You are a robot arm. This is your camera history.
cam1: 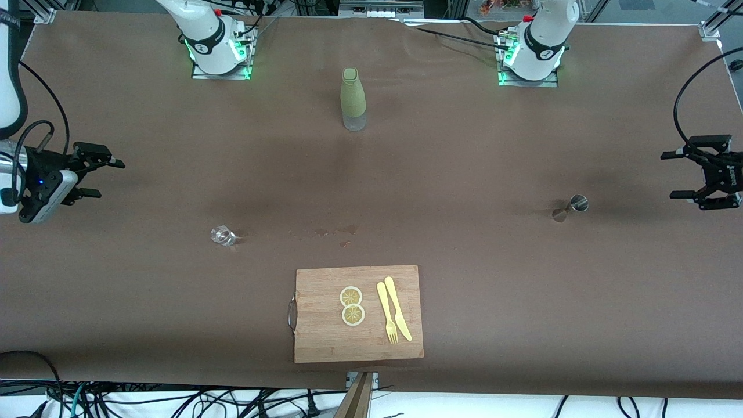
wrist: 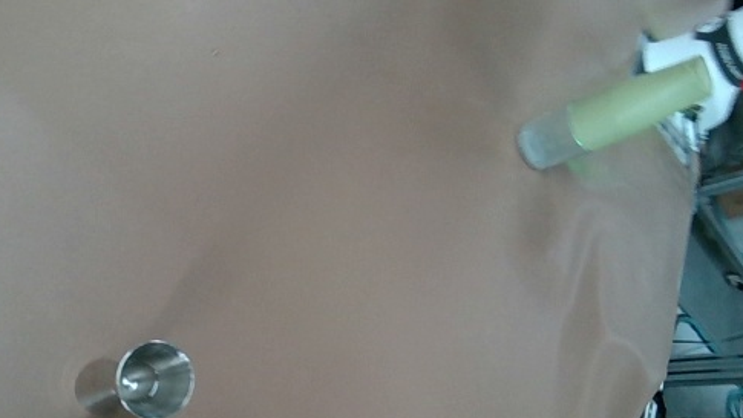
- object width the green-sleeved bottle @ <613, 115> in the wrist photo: 6.7 cm.
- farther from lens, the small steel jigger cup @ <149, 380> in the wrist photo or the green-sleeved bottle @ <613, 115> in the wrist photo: The green-sleeved bottle.
